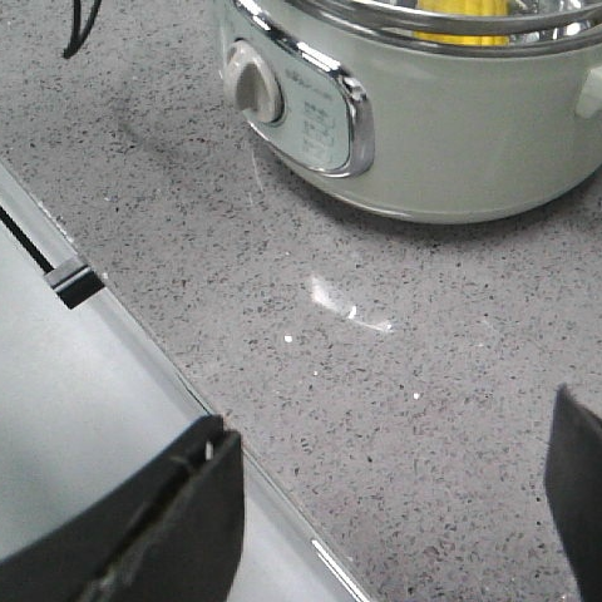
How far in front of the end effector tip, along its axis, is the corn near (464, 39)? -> approximately 16.5 centimetres
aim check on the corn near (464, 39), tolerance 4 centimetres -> no
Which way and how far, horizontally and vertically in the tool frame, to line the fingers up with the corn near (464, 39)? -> right: 2.9 centimetres, up: 7.6 centimetres
